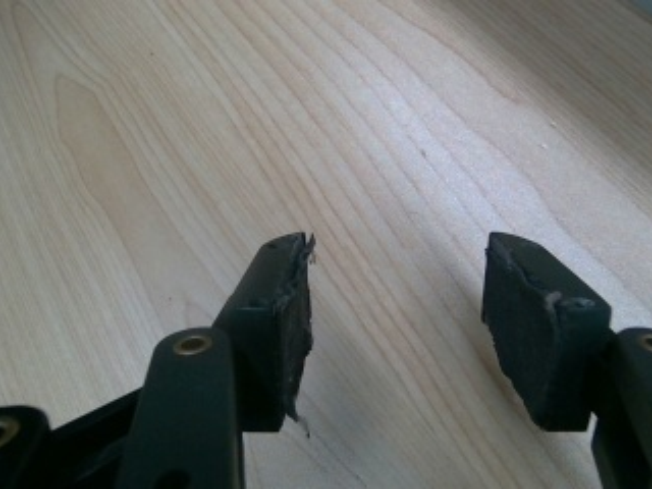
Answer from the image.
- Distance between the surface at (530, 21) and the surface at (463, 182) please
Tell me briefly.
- Estimated: 0.061 m.
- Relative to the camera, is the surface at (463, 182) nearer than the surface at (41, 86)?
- yes
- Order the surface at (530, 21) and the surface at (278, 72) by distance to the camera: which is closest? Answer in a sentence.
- The surface at (530, 21) is nearer the lens.
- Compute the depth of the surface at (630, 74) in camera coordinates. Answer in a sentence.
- The camera is 0.129 m from the surface at (630, 74).
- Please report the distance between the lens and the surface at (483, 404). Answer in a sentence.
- It's about 0.120 m away.
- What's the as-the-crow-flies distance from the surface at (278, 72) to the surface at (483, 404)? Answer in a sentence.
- They're about 0.135 m apart.
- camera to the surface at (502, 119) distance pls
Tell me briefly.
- Estimated at 0.138 m.
